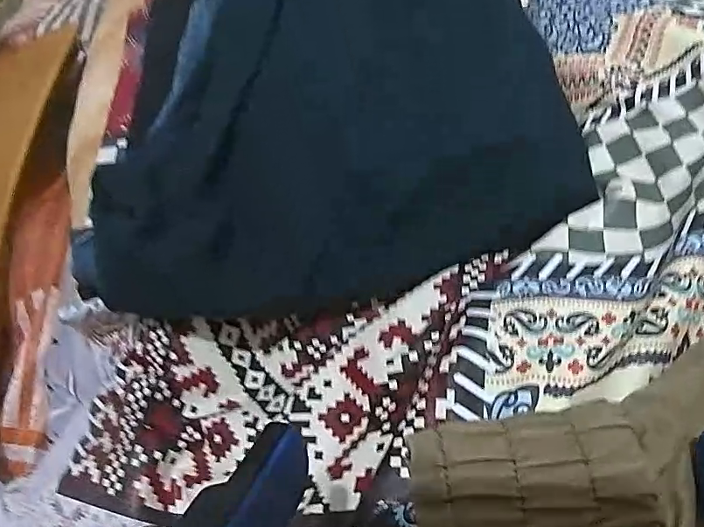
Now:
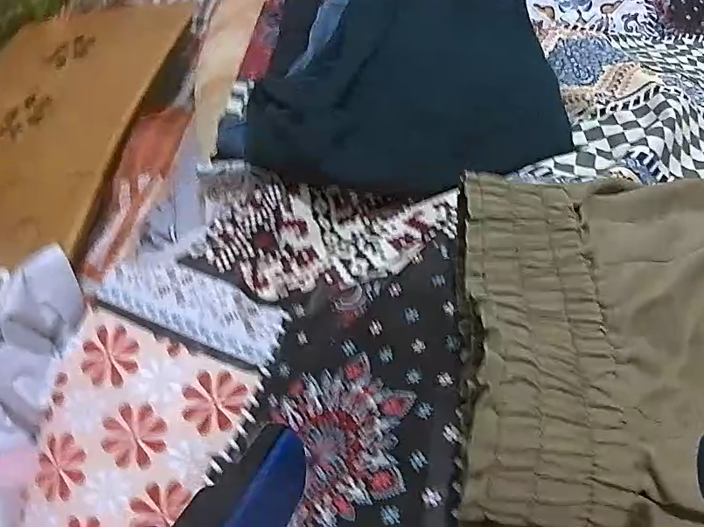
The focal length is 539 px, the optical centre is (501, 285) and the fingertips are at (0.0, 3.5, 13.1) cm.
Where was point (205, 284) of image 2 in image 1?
[100, 519]
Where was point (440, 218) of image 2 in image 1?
[393, 368]
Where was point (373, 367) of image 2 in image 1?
out of view
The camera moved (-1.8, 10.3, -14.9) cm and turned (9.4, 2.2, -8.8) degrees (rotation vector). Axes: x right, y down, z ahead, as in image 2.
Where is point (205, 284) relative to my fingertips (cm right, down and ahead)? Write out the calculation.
In image 1: (100, 519)
Lens distortion: too large to triangulate
Depth by eye ~ 30.0 cm
Right of the camera ~ -18.4 cm
Down from the camera ~ 0.0 cm
From the fingertips = (right, down, depth) - fingertips = (-18.4, 0.0, 30.0) - (0.0, 3.5, 13.1) = (-18.4, -3.5, 16.9) cm
Would closing now pinch that exact spot? no
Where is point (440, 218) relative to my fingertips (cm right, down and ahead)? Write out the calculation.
In image 1: (393, 368)
Lens distortion: small
Without the rotation = (393, 368) rotated by (-9.4, -2.2, 8.8) degrees = (348, 442)
Disparity in y = 442 - 218 = 224 px
Pixels from centre = 442 - 285 = 157 px
Depth = (focal length * move down - pixels from centre * move ahead) / disparity = (539 * 10.3 - 157 * (-14.9)) / 224 = (5551.7 - (-2339.3)) / 224 = 7891 / 224 = 35.2 cm
Right of the camera = (x - centre x) * depth / focal length = (440 - 501) * 35.2 / 539 = -4.0 cm
Down from the camera = (y - centre y) * depth / focal length = (218 - 285) * 35.2 / 539 = -4.4 cm
From the fingertips = (right, down, depth) - fingertips = (-4.0, -4.4, 35.2) - (0.0, 3.5, 13.1) = (-4.0, -7.9, 22.1) cm
Would closing now pinch that exact spot? no
